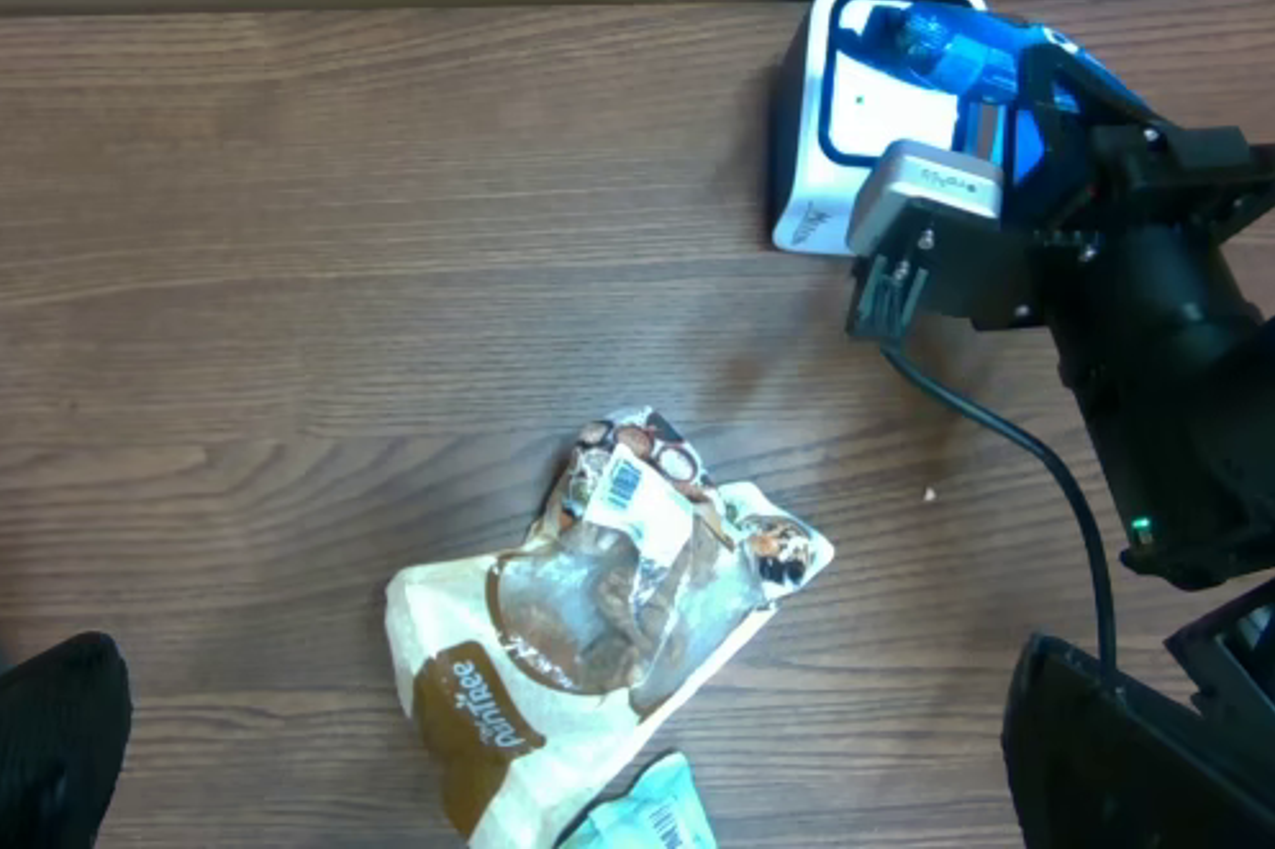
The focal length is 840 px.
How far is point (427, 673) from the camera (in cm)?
36.7
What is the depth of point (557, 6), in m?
0.491
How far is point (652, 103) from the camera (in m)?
0.479
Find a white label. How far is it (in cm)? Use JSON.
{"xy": [634, 506], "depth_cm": 38.4}
